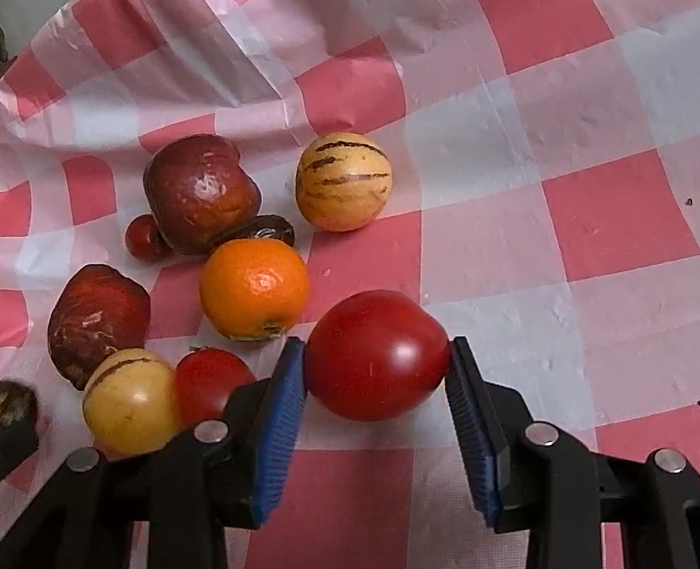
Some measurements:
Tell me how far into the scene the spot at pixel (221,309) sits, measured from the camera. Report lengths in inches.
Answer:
Estimated at 6.5 in.
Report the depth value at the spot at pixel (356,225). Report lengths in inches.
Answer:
Roughly 7.7 in from the viewpoint.
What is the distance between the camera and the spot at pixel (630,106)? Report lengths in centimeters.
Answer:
Depth: 14.9 cm.
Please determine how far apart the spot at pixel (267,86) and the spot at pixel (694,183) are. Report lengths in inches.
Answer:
I'd say 8.9 in.
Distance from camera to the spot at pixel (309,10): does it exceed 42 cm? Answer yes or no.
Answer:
no
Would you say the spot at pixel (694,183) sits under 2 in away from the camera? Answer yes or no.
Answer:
no
